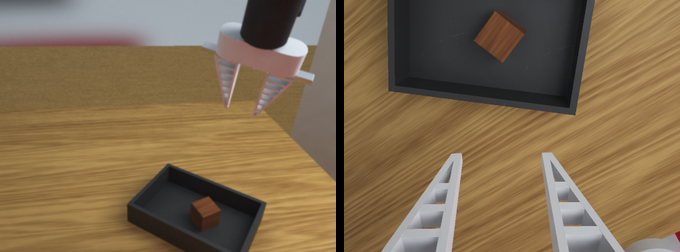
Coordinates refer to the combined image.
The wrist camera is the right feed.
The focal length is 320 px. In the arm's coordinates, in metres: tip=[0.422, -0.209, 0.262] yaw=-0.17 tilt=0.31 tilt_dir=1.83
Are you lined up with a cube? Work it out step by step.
Cube: at (500, 35)
Going straight down, the gripper lands at: (529, 54)
Gap right in the image ≈ -0.028 m
Gap up in the image ≈ 0.025 m
Image right, in the arm's axes = (cos(yaw), sin(yaw)) = (cos(-0.17), sin(-0.17)) = (0.986, -0.169)
Image up, in the arm's axes = (-sin(yaw), cos(yaw)) = (0.169, 0.986)
Move = gap right × image right + gap up × image up = -0.028 × (0.986, -0.169) + 0.025 × (0.169, 0.986) = (-0.023, 0.029) m
New position = tip + move = (0.422, -0.209) + (-0.023, 0.029) = (0.399, -0.180) m
Length of the move = √((-0.023)² + 0.029²) = 0.037 m
Lined up (within 0.02 m)? 0.037 ≥ 0.02, so no
